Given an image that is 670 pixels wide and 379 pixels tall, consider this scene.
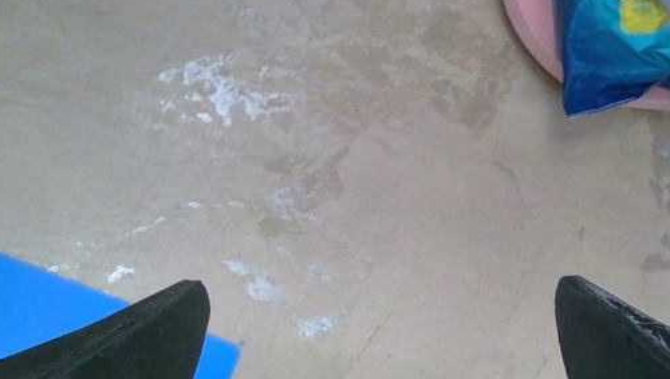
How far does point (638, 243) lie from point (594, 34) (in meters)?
0.15

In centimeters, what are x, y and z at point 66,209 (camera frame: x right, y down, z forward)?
(-13.9, 1.1, 32.1)

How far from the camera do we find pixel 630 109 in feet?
1.36

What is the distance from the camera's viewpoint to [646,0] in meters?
0.35

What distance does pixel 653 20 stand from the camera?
34.6cm

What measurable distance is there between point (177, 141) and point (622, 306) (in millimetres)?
278

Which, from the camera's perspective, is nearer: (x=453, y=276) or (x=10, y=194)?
(x=10, y=194)

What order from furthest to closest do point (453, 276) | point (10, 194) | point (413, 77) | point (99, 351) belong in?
point (413, 77), point (453, 276), point (10, 194), point (99, 351)

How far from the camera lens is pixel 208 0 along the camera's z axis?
14.50 inches

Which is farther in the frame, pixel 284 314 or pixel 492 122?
pixel 492 122

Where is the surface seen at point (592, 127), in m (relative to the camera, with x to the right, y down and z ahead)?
(0.190, -0.045, 0.403)

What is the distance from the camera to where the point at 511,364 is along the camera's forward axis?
0.34m

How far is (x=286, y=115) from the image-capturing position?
1.176 feet

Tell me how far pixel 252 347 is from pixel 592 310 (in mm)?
236

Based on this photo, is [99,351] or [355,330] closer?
[99,351]

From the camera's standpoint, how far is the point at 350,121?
1.200 feet

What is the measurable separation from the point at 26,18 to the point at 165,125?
0.10 metres

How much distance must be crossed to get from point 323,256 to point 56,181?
0.481 feet

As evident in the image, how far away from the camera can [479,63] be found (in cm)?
39.7

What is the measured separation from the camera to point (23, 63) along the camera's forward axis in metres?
0.34

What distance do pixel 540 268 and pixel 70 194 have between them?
28.1 cm

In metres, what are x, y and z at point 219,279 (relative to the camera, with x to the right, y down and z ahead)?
(-0.062, 0.049, 0.326)

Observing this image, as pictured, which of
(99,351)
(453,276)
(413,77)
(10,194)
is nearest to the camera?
(99,351)
